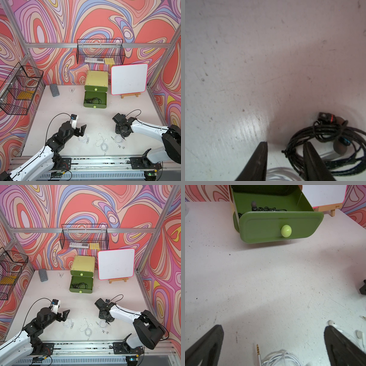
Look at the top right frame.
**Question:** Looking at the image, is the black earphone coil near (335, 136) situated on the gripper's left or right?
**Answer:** right

